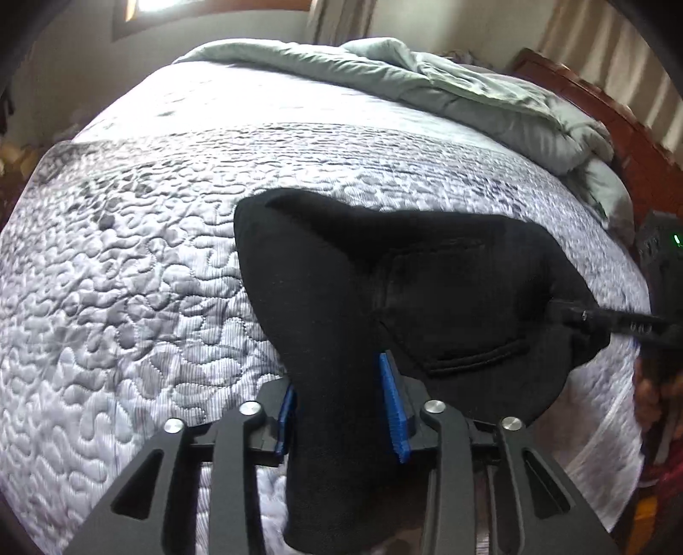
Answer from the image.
**Distance between the quilted grey-white bedspread at (128, 265) and the crumpled pale green duvet at (448, 86) please
I need it in m.**
about 0.894 m

**Distance between the point at (555, 271) and the point at (332, 298) please
I need it in m.**
about 0.202 m

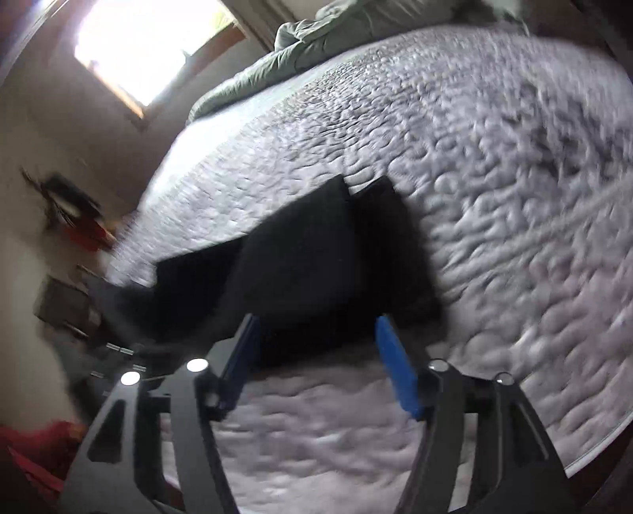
**Distance between the point at (140, 101) and the bedspread at (494, 198) please
I need it in m.**
about 2.563 m

**Distance between the point at (367, 119) and the point at (413, 346) please
I need it in m.**
about 0.280 m

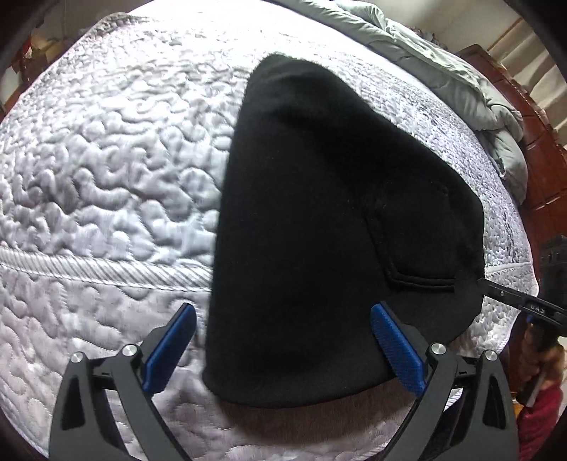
**Distance between the point at (416, 224) and the grey-white quilted bedspread at (106, 160) please
I need it in m.**
about 0.237 m

**Distance between the point at (116, 278) and the black pants at (330, 227) please
I need it in m.**
about 0.133 m

